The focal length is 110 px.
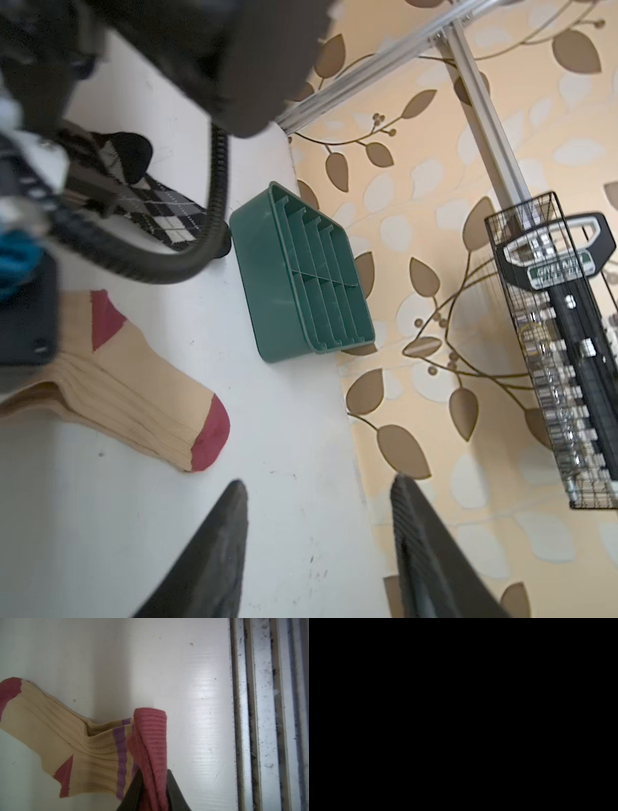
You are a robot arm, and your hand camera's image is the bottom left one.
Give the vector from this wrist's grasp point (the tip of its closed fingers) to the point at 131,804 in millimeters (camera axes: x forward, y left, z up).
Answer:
(-35, 12, 5)

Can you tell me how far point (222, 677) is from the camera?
0.140 meters

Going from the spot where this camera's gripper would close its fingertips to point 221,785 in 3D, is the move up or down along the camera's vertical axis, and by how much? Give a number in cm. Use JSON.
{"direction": "down", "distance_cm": 3.2}

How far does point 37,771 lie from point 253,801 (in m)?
0.299

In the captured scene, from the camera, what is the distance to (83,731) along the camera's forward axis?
5.82 inches

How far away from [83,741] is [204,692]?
0.567ft

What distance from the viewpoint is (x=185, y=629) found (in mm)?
148

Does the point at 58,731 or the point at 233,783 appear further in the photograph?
the point at 58,731

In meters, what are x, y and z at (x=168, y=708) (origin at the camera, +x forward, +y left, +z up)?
(0.145, -0.019, 0.007)

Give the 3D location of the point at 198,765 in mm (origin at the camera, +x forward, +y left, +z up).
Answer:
(137, -56, -61)

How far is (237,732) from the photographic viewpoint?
135 mm

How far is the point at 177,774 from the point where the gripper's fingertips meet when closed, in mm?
59

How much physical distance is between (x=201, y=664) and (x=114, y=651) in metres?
0.123

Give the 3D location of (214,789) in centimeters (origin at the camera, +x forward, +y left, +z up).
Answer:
(13.4, -7.4, -8.7)

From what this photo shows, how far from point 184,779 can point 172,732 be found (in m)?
0.057

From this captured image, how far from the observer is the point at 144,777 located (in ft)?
0.248

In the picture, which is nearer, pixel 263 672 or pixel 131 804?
pixel 131 804

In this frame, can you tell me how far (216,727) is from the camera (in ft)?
0.451

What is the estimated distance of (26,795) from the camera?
0.163 meters

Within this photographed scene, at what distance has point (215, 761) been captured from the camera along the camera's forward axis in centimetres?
13.6

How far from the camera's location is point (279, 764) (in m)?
0.127

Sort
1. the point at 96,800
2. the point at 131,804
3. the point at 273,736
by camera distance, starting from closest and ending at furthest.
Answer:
the point at 131,804 < the point at 273,736 < the point at 96,800

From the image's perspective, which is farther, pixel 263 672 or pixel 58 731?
pixel 58 731

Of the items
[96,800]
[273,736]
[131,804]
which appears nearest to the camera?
[131,804]

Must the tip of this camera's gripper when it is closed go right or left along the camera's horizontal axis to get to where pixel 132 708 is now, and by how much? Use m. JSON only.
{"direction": "left", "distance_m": 0.029}

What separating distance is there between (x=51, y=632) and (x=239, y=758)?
1.051 ft

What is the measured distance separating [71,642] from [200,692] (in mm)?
204
